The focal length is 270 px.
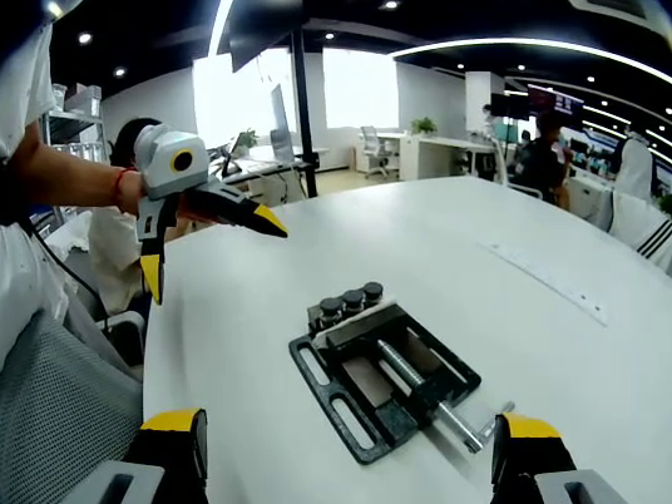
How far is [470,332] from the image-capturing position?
0.27m

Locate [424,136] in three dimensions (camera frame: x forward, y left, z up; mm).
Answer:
(3657, -1324, 1822)

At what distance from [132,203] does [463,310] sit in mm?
437

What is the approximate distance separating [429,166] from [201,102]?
3.66 m

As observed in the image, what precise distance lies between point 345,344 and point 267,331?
120 mm

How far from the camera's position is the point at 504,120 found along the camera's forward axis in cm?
298.6

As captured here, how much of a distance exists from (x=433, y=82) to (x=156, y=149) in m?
6.02

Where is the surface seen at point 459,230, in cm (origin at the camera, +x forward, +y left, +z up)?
(52.5, -26.2, 5.3)

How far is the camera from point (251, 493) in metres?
0.13

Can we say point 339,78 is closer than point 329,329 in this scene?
No

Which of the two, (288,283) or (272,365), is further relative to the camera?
(288,283)

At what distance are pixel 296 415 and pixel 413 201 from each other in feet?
2.07

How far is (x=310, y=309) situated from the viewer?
260 mm

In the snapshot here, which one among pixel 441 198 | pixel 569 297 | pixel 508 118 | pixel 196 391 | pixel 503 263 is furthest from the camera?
pixel 508 118

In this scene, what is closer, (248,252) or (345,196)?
(248,252)

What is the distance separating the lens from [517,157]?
1.85 meters

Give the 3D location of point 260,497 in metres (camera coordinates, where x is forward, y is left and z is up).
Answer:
(0.128, 0.060, -0.180)

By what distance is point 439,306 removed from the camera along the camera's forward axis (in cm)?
31.6

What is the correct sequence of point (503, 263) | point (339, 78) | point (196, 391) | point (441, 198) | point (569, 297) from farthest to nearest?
point (339, 78), point (441, 198), point (503, 263), point (569, 297), point (196, 391)

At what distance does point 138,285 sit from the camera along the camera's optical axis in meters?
0.73

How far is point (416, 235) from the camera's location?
0.51m

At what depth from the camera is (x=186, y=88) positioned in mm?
3143

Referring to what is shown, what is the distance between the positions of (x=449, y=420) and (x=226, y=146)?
396.5 centimetres
